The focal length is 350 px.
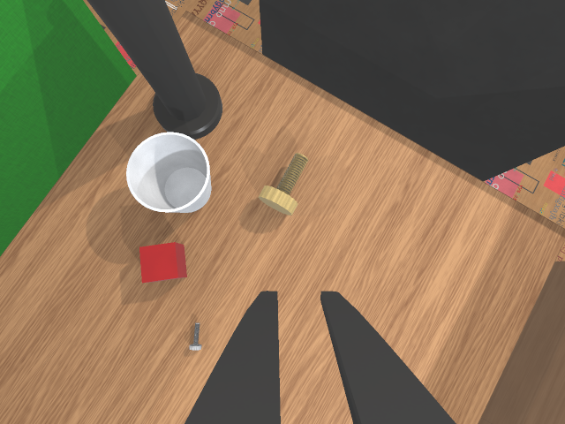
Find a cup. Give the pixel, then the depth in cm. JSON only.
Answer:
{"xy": [169, 173], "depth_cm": 46.1}

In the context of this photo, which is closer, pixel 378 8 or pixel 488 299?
pixel 488 299

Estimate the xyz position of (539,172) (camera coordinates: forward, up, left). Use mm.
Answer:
(1117, 125, -819)

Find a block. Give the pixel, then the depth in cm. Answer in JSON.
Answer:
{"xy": [162, 262], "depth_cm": 40.8}

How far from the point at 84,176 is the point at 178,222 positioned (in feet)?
0.465

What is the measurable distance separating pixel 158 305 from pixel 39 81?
0.607 metres

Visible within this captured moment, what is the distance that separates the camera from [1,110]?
699 millimetres

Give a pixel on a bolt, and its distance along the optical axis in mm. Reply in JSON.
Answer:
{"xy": [281, 194], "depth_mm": 418}

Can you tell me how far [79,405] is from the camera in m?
0.419

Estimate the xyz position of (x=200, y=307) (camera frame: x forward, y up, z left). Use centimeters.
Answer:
(44.0, -12.0, 10.2)

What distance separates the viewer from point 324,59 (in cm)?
77.5

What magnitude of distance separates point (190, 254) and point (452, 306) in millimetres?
340

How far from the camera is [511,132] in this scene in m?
0.655

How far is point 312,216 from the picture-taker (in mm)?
462

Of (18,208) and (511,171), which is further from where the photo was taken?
(511,171)

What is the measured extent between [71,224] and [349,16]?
561 mm

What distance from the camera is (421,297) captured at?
1.467 ft

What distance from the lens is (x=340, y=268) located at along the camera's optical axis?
45.2cm

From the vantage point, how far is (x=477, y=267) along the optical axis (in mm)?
455
